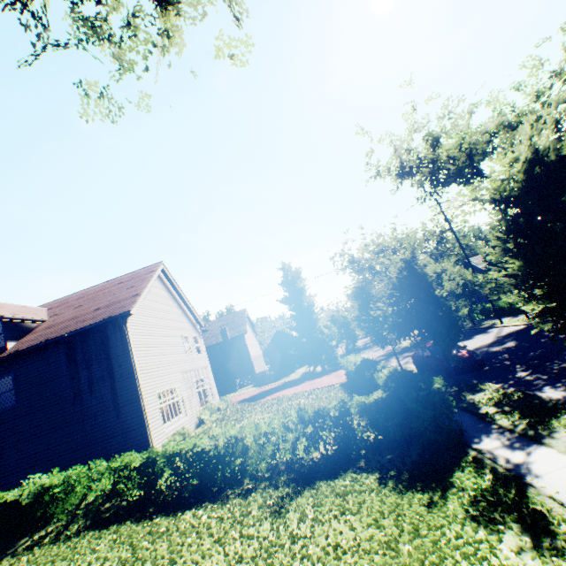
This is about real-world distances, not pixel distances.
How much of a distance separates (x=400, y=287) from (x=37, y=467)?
18.6 metres

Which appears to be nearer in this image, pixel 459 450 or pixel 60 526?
pixel 459 450

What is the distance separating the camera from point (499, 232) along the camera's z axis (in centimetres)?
597

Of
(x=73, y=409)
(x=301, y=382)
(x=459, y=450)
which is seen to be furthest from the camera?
(x=301, y=382)

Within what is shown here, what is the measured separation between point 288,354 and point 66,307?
92.4 feet

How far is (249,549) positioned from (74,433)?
12126 mm

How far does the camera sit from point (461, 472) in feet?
21.4

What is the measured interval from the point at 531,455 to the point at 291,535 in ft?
18.1

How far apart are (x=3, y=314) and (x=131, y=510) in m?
12.7

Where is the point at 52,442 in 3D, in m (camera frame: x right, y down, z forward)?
(-10.86, 7.52, 13.34)

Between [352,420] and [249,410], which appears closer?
[352,420]

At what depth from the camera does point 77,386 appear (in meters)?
13.8

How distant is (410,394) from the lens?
8.20 m

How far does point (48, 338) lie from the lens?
565 inches

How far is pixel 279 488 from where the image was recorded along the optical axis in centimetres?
759

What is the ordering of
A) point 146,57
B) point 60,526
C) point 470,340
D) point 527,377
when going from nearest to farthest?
point 146,57, point 60,526, point 527,377, point 470,340

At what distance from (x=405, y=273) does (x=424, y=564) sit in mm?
9868

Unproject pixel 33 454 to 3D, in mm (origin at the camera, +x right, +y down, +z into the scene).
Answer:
(-11739, 8040, 13297)

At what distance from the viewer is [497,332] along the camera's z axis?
2142 centimetres

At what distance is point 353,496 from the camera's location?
6527 mm

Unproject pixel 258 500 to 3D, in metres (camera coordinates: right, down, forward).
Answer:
(-0.62, 5.56, 7.22)

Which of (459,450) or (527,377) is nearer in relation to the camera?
(459,450)

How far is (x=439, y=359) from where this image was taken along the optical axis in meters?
14.1
